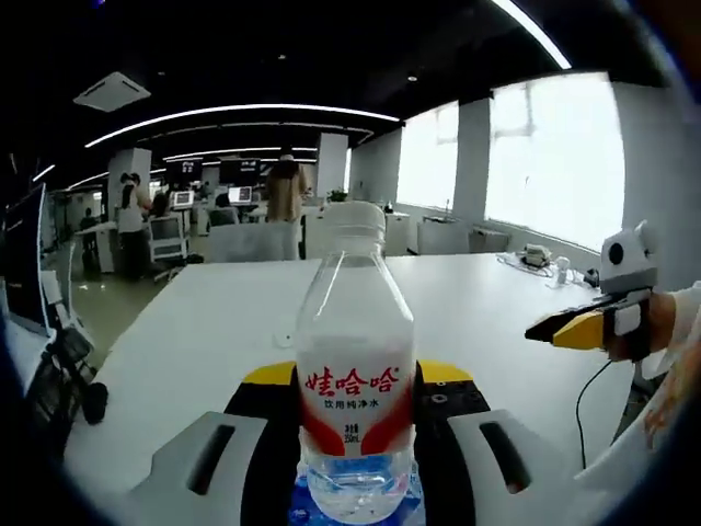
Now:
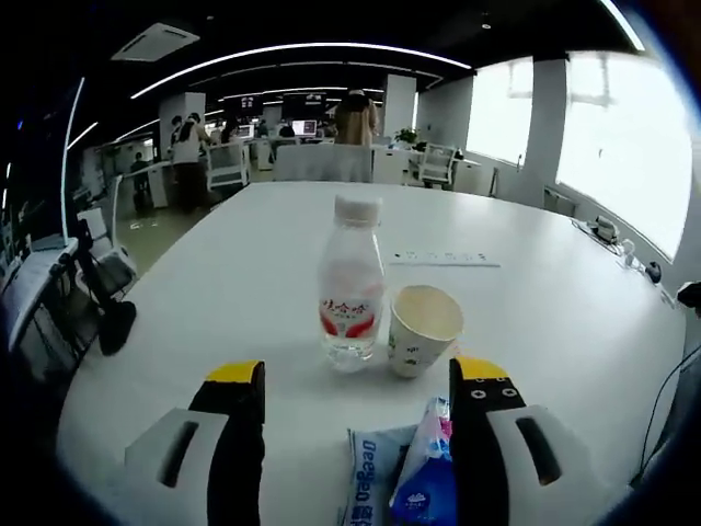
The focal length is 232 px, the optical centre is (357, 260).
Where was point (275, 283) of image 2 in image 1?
[208, 369]
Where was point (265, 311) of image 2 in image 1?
[202, 392]
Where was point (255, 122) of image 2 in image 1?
[196, 184]
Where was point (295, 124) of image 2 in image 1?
[231, 191]
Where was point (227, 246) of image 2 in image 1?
[169, 334]
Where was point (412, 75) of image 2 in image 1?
[344, 132]
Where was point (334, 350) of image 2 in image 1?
hidden
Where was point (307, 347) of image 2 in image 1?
hidden
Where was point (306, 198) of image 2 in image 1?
[233, 284]
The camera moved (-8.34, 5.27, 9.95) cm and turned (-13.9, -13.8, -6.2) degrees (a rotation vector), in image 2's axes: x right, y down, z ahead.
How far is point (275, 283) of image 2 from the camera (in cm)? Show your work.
Match in image 1: (208, 369)
Lens distortion: too large to triangulate
Depth ≈ 34.2 cm
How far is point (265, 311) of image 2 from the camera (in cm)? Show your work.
Match in image 1: (202, 392)
Lens distortion: too large to triangulate
Depth ≈ 28.8 cm
